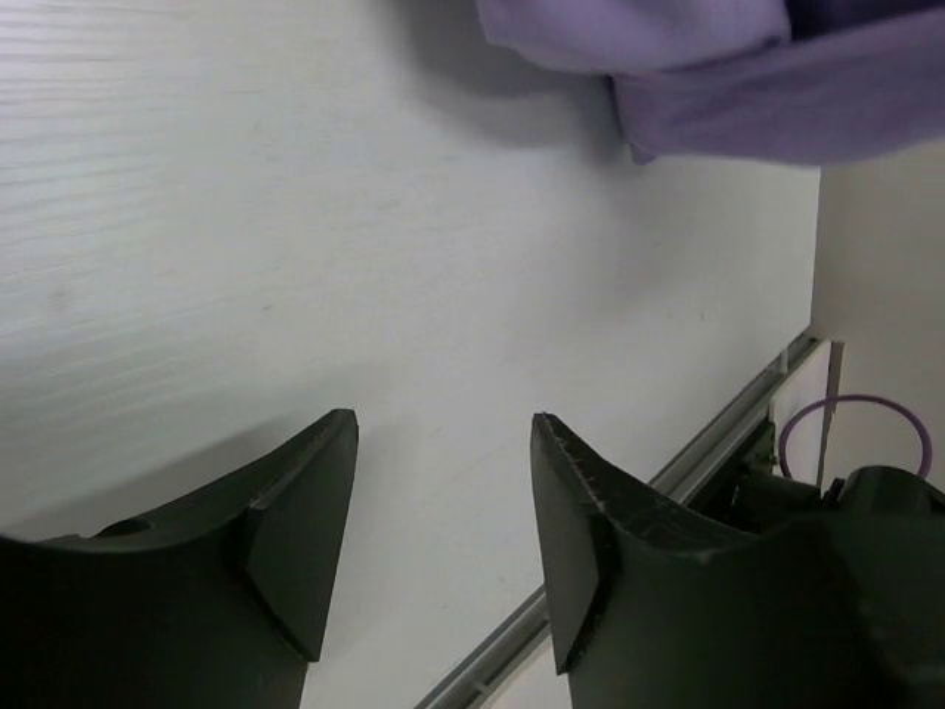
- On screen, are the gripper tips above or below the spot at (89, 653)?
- above
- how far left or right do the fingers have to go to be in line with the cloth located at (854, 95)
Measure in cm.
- right 13.7 cm
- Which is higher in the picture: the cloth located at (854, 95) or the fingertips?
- the cloth located at (854, 95)
